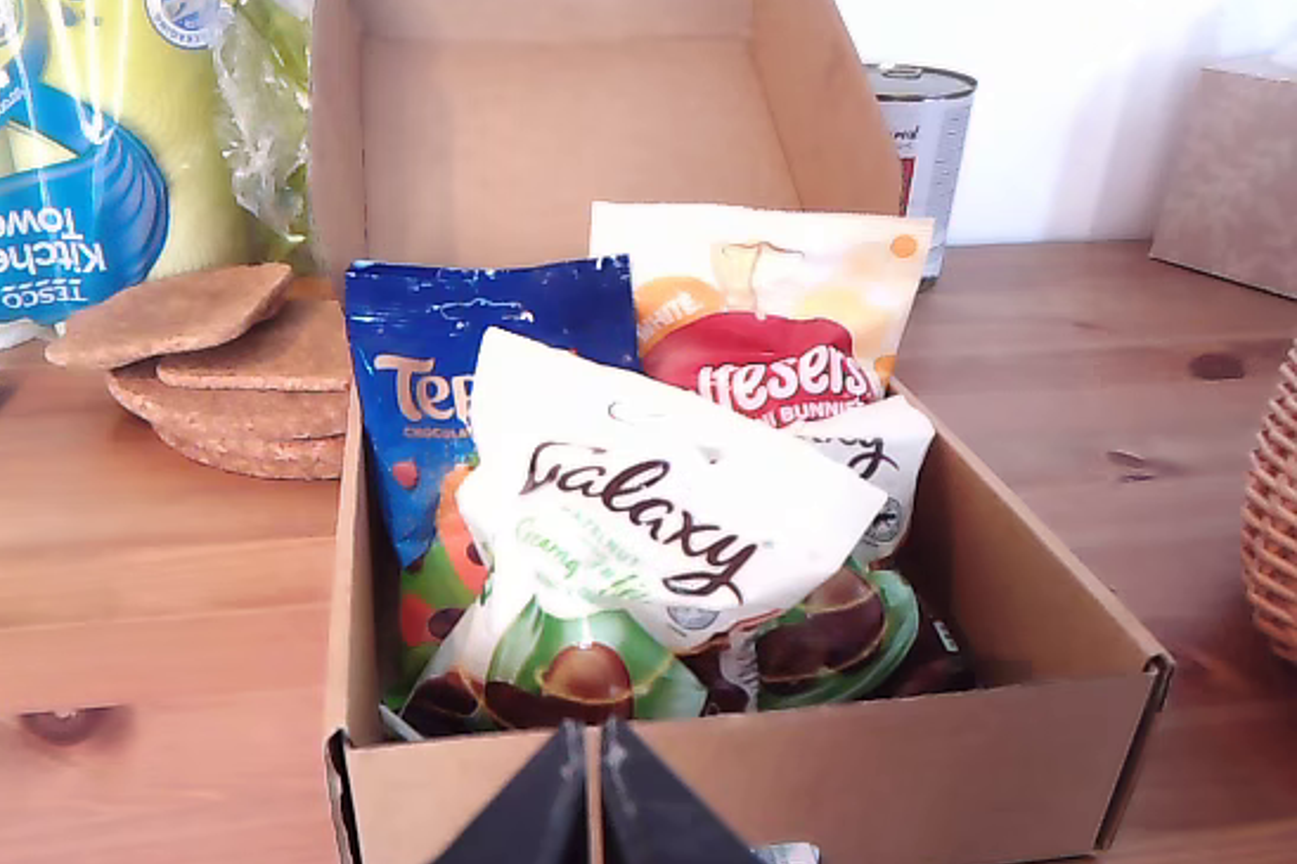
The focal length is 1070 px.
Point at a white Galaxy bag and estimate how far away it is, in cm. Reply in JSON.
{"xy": [670, 521], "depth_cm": 26.6}
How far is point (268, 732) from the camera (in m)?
0.327
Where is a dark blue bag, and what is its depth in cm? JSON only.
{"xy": [434, 377], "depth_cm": 36.7}
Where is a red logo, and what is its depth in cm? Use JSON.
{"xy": [765, 332], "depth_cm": 39.0}
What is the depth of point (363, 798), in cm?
24.0
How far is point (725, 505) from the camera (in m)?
0.266
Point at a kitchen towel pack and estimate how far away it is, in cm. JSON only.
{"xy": [8, 140], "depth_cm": 51.1}
